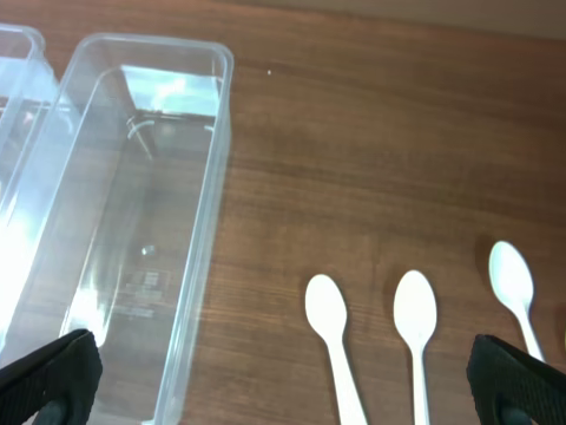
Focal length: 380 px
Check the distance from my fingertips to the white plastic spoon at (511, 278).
about 32 centimetres
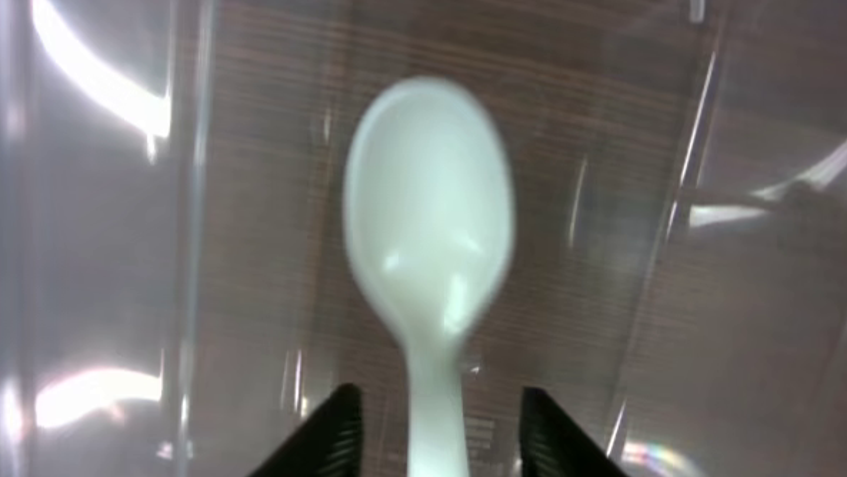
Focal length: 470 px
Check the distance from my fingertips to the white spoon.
about 6 centimetres
